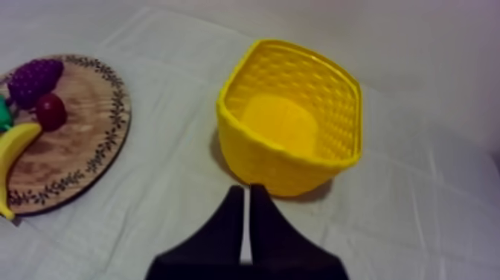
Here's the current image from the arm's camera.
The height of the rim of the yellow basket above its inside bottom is 105 mm.
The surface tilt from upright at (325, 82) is 9°.
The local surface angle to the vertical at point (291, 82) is 8°.
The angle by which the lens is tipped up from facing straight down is 40°.
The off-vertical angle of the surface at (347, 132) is 13°.
